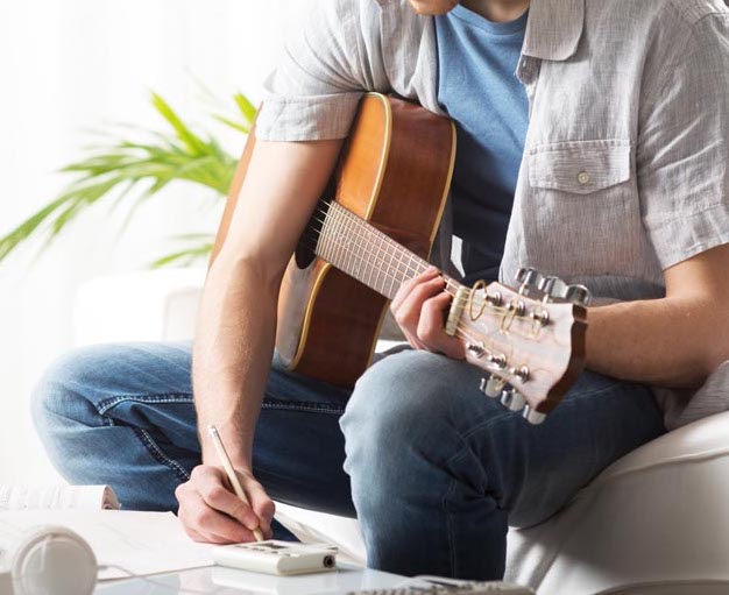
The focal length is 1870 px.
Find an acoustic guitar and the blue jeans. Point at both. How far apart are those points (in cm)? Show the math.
Acoustic guitar: at (395, 250), depth ~ 270.1 cm
Blue jeans: at (351, 446), depth ~ 247.4 cm
Gap across the image ~ 27.1 cm
Depth gap = 270.1 - 247.4 = 22.7 cm
Distance = sqrt(gap across the image**2 + depth gap**2) = sqrt(27.1**2 + 22.7**2) = 35.4 cm
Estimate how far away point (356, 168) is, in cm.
292.3
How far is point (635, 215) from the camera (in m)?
2.616
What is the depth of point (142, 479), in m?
3.010
